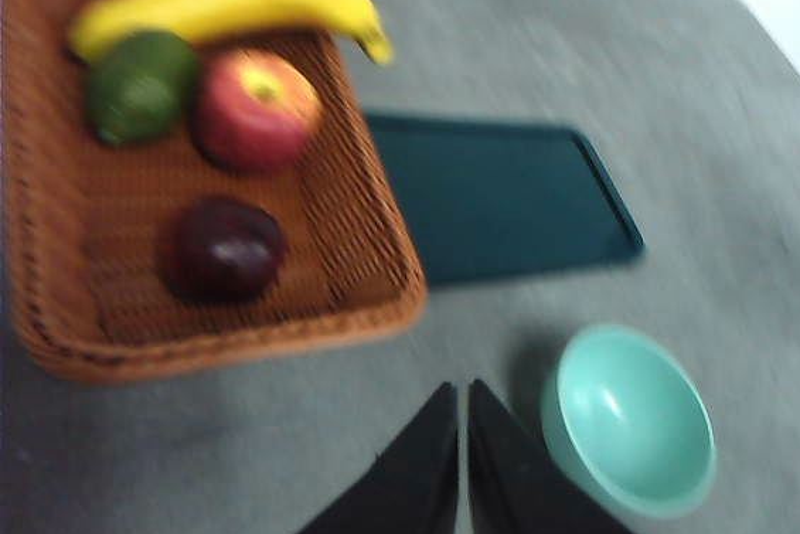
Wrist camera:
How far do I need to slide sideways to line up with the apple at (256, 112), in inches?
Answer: Roughly 4.7 inches to the left for the apple at (256, 112).
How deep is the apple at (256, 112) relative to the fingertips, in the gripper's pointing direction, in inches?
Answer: 10.6 inches.
